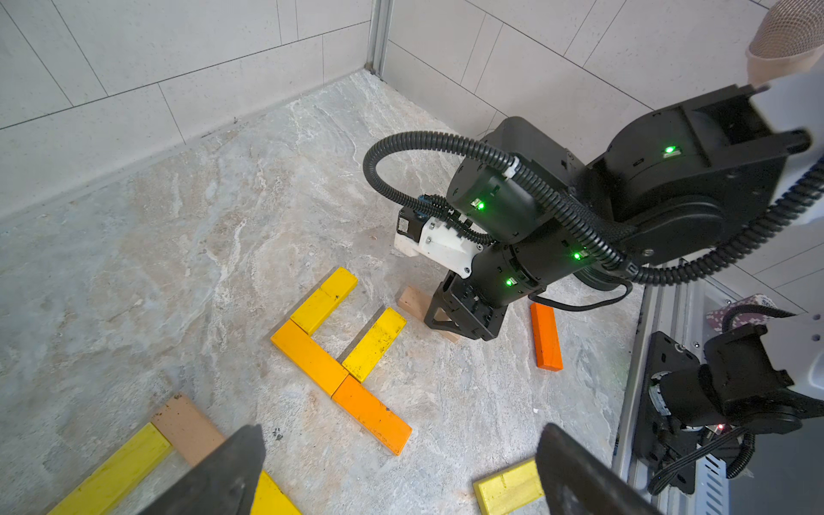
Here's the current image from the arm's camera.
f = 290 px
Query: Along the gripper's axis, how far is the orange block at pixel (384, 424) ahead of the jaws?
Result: approximately 0.136 metres
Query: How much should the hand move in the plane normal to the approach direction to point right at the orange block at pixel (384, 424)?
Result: left 0.016 metres / down 0.181 metres
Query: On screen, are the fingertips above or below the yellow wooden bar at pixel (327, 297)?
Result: below
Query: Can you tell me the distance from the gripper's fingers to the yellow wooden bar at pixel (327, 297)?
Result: approximately 0.272 metres
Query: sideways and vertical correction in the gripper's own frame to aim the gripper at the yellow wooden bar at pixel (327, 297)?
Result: left 0.088 metres / down 0.100 metres
